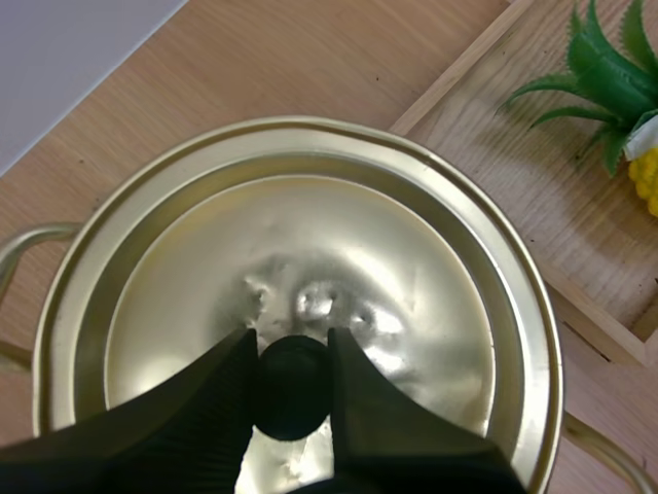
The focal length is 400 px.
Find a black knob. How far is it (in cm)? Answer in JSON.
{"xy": [292, 389], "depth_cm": 11.5}
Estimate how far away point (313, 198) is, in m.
0.144
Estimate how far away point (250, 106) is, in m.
0.225
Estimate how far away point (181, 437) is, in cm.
7.2
